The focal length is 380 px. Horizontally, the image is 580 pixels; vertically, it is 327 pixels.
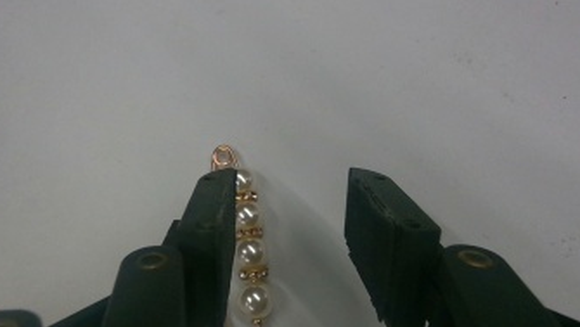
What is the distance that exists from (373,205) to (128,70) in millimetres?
124

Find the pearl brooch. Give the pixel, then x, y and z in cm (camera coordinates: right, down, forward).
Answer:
[246, 256], at (-1.5, 3.2, 12.6)

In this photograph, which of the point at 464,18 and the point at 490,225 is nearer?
the point at 490,225

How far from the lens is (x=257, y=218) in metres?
0.132

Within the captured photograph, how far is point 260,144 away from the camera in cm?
14.3

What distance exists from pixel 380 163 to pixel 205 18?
98mm

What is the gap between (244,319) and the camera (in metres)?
0.121

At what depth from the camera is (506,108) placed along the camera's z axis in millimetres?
144

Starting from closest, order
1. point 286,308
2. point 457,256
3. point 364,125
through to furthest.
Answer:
point 457,256 < point 286,308 < point 364,125

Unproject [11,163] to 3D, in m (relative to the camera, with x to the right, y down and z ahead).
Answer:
(-0.114, 0.000, 0.144)

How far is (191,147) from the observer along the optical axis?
0.143 meters

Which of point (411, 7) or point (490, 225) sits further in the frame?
point (411, 7)

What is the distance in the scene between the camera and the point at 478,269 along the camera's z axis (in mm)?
68

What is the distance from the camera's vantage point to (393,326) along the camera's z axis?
7.7 centimetres

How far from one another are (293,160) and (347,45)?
0.177ft

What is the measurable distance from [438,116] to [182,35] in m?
0.110

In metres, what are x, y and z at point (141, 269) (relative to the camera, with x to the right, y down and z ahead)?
(-0.026, 0.018, 0.063)

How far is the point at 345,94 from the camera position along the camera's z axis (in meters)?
0.149
